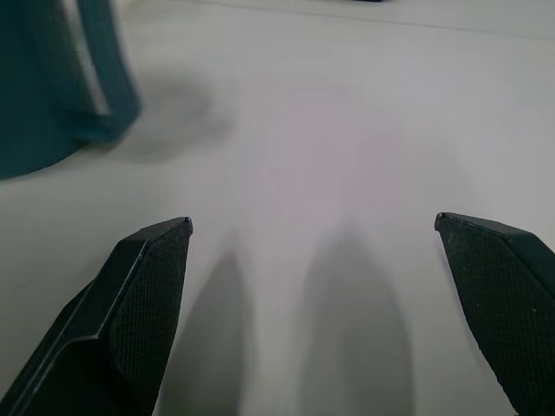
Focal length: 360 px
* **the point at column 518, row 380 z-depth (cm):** 6.7
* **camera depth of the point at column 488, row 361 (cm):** 7.5
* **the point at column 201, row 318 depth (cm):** 10.9
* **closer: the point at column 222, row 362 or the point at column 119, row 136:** point at column 222, row 362
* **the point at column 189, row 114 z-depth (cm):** 18.7
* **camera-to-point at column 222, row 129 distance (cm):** 17.9
